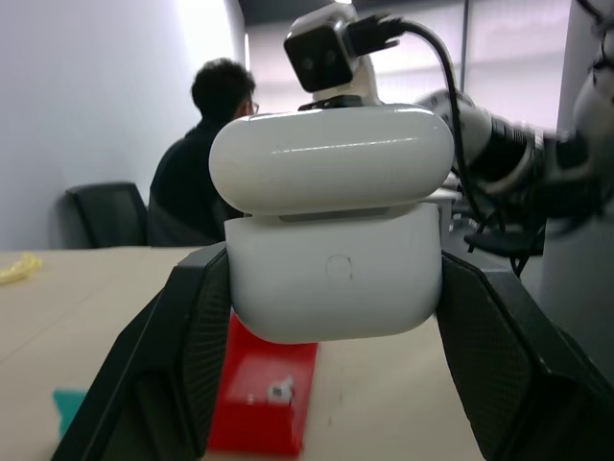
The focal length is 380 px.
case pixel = (335, 225)
